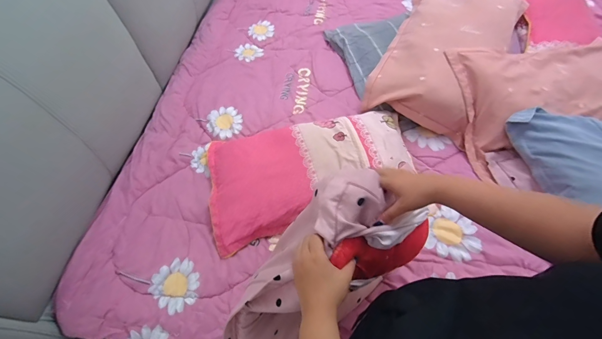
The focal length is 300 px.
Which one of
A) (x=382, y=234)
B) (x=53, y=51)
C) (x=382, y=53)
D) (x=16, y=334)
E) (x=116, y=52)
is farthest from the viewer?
(x=382, y=53)

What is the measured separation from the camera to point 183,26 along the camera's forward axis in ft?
4.358

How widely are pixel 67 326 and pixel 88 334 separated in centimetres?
7.5

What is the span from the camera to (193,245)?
0.880 m

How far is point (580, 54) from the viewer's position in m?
1.000

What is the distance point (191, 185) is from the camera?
3.235ft

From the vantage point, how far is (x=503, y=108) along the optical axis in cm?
92.3

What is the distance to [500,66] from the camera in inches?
37.49

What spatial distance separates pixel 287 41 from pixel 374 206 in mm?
1112

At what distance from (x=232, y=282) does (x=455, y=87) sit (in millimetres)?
894

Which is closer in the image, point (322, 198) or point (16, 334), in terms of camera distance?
point (322, 198)

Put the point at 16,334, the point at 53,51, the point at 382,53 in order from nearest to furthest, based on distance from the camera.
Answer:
1. the point at 16,334
2. the point at 53,51
3. the point at 382,53

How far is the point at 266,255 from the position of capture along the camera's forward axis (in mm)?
866

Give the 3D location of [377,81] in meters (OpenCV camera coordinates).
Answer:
(0.267, -0.309, 1.057)

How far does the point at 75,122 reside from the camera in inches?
33.53

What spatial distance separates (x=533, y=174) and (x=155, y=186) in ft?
3.786

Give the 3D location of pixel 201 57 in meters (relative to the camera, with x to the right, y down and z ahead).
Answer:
(-0.440, -0.496, 1.337)

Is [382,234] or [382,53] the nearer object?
[382,234]

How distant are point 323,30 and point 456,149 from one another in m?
0.822

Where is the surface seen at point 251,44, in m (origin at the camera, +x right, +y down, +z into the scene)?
(-0.227, -0.570, 1.374)

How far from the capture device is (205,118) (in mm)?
1156

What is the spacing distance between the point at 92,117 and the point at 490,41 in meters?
1.290

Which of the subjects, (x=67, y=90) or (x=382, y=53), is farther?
(x=382, y=53)
